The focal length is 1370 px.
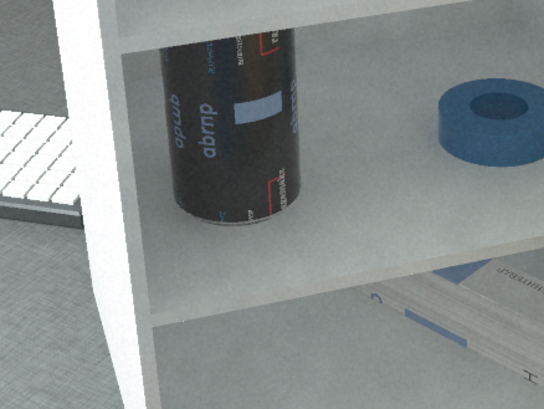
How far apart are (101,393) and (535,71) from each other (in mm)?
321

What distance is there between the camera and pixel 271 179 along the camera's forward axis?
26.55 inches

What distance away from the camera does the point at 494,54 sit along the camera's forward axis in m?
0.837

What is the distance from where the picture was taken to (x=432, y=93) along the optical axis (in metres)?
0.797

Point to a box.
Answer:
(499, 318)

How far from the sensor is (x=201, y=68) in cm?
63.8

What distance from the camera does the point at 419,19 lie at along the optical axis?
85.8 centimetres

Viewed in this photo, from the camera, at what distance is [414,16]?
857mm

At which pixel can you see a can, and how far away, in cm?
[234,127], 65.2 cm

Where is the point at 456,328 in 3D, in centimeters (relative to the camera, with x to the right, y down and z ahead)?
(11.0, 7.4, 81.5)

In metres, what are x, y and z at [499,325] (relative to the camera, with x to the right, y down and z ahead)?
(0.131, 0.069, 0.786)

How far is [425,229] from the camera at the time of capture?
2.218 feet

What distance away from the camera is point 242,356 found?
82.2cm
